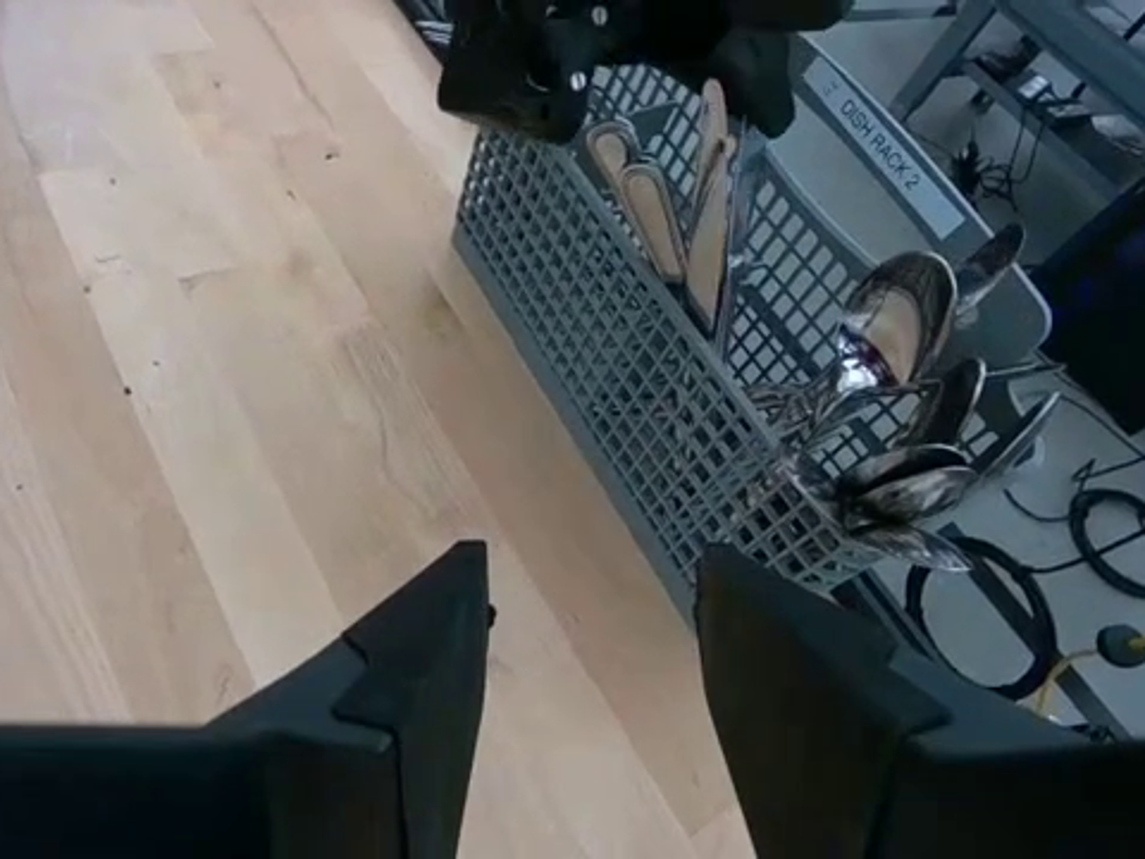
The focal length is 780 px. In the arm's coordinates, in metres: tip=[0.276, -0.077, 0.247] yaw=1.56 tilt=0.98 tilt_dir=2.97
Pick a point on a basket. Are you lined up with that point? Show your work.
Basket: pixel (647, 394)
Where the gripper would land, going straight down: (409, 823)
Error right in the picture: about 0.094 m
Error up in the picture: about 0.182 m
Picture right, in the arm's axes = (cos(yaw), sin(yaw)) = (cos(1.56), sin(1.56)) = (0.011, 1.000)
Picture up, in the arm's axes = (-sin(yaw), cos(yaw)) = (-1.000, 0.011)
Move = error right * picture right + error up * picture up = 0.094 * (0.011, 1.000) + 0.182 * (-1.000, 0.011) = (-0.181, 0.096) m
Target = tip + move = (0.276, -0.077) + (-0.181, 0.096) = (0.095, 0.019) m
Length of the move = sqrt((-0.181)^2 + 0.096^2) = 0.205 m
Lined up (within 0.02 m)? 0.205 >= 0.02, so no
